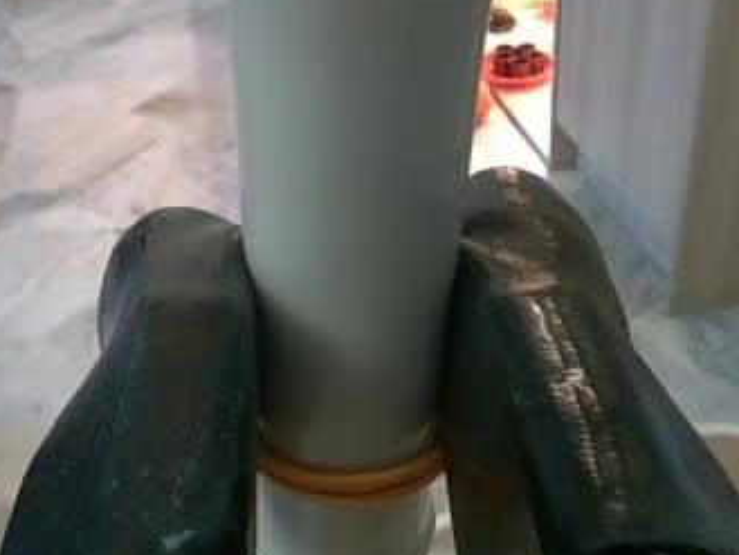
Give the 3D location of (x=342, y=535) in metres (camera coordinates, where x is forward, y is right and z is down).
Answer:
(0.101, -0.003, 0.028)

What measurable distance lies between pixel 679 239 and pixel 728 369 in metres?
0.166

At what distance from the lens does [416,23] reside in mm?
67

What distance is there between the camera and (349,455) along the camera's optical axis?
0.091m

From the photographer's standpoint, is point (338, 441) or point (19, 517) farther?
point (338, 441)

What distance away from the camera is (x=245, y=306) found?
7.8 cm

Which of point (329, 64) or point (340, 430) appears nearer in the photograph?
point (329, 64)

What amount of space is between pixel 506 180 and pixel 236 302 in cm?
3.9

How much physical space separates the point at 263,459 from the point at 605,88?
1.271 metres

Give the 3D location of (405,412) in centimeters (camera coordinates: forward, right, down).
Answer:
(9.1, 0.3, 1.3)

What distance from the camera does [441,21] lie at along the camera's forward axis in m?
0.068

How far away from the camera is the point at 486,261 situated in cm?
8.8

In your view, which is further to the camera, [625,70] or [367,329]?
[625,70]

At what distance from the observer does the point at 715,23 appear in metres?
0.999

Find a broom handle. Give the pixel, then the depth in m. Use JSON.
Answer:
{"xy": [349, 153], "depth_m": 0.073}

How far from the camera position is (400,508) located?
0.102 m

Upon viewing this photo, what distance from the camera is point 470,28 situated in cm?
7.1
